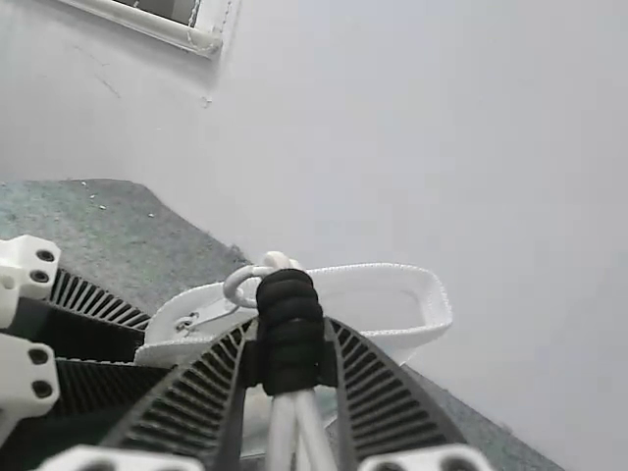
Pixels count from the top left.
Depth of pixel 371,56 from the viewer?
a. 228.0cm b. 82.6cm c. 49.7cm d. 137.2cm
c
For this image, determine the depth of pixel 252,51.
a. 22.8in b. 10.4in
a
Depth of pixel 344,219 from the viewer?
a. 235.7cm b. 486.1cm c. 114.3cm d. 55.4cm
d
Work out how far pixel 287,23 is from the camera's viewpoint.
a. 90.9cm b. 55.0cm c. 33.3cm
b
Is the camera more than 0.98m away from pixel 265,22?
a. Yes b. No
b
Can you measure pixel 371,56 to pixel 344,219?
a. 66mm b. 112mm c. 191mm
c
